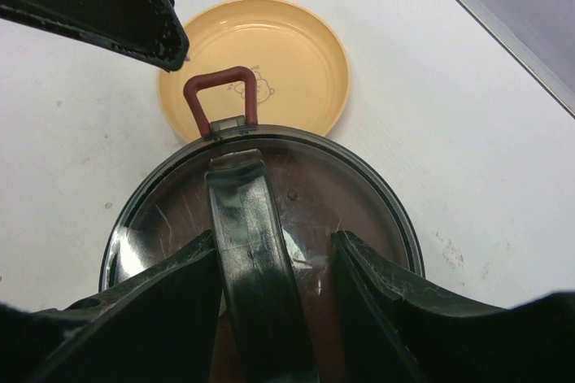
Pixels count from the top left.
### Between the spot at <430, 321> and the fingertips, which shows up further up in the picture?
the fingertips

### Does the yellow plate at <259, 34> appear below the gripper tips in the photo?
no

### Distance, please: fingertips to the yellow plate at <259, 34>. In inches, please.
approx. 12.7 in

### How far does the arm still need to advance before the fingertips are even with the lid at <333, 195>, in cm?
approx. 2.7 cm

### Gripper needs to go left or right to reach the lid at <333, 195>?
right

